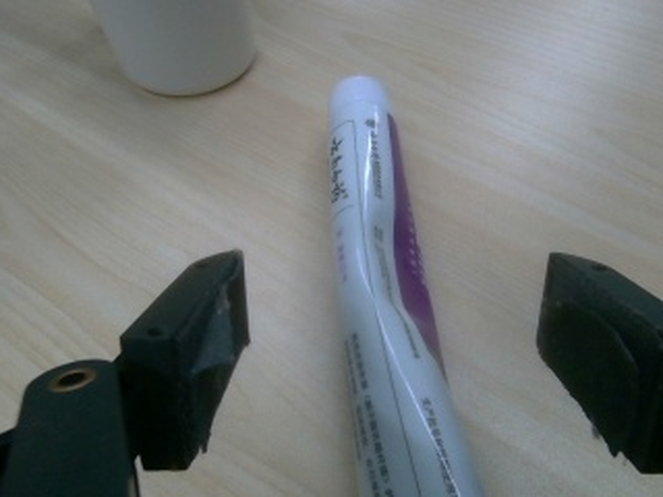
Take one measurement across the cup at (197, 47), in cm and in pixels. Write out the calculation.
Physical size ≈ 6.7 cm
Edges: (110, 47), (253, 47)
Size in the image = 253 − 110 = 143 px
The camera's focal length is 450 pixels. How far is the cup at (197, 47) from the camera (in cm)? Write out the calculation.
Distance = focal length × physical size ÷ size in the image = 450 × 6.7 ÷ 143 = 21.1 cm
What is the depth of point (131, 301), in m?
0.159
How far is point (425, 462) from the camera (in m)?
0.099
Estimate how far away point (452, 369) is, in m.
0.146
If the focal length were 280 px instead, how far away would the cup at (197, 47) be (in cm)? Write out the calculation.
Distance = focal length × physical size ÷ size in the image = 280 × 6.7 ÷ 143 = 13.1 cm
